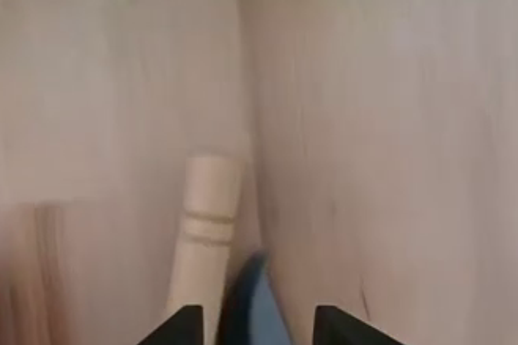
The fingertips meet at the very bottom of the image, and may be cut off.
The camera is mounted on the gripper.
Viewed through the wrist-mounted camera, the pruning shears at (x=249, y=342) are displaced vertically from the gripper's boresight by 31mm down.
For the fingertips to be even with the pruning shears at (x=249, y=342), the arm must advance 49mm.
